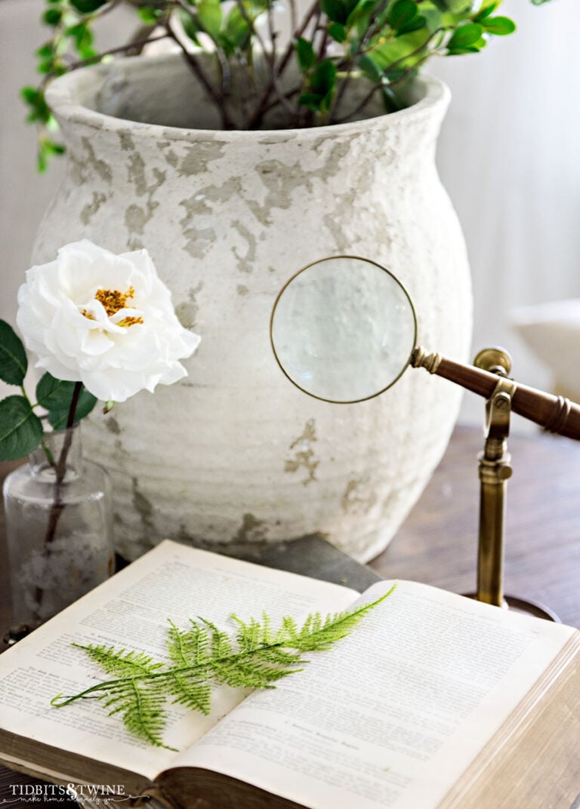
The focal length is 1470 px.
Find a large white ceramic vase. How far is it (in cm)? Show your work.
Pixel: (232, 290)
Edges: (179, 59), (349, 552)
Size in pixels = √((349 - 179)² + (552 - 59)²) = 521 px
True size ≈ 34.9 cm
Depth = focal length · true size / size in pixels = 1470 · 34.9 / 521 = 98.5 cm
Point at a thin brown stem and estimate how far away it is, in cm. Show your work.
Pixel: (57, 487)
Edges: (36, 616), (77, 382)
Size in pixels = √((77 - 36)² + (616 - 382)²) = 238 px
True size ≈ 15.4 cm
Depth = focal length · true size / size in pixels = 1470 · 15.4 / 238 = 95.1 cm
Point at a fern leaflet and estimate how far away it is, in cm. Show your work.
Pixel: (209, 665)
Edges: (51, 704), (391, 592)
Size in pixels = √((391 - 51)² + (704 - 592)²) = 358 px
True size ≈ 20.8 cm
Depth = focal length · true size / size in pixels = 1470 · 20.8 / 358 = 85.4 cm
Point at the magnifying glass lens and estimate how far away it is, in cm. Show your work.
Pixel: (343, 329)
Edges: (323, 399), (365, 259)
Size in pixels = √((365 - 323)² + (399 - 259)²) = 146 px
True size ≈ 8.9 cm
Depth = focal length · true size / size in pixels = 1470 · 8.9 / 146 = 89.6 cm
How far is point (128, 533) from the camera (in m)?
1.049
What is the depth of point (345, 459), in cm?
99.5
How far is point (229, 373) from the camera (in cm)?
96.0
